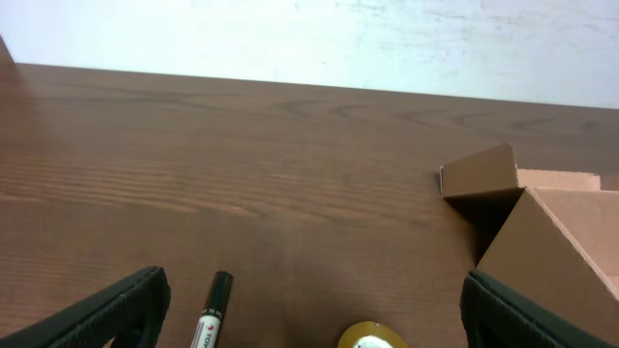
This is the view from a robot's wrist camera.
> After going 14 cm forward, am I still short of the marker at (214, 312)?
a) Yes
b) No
b)
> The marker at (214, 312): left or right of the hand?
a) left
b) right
a)
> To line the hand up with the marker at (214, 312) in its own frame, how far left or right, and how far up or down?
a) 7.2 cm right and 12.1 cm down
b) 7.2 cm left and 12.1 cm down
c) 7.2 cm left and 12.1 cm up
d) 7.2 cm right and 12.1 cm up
b)
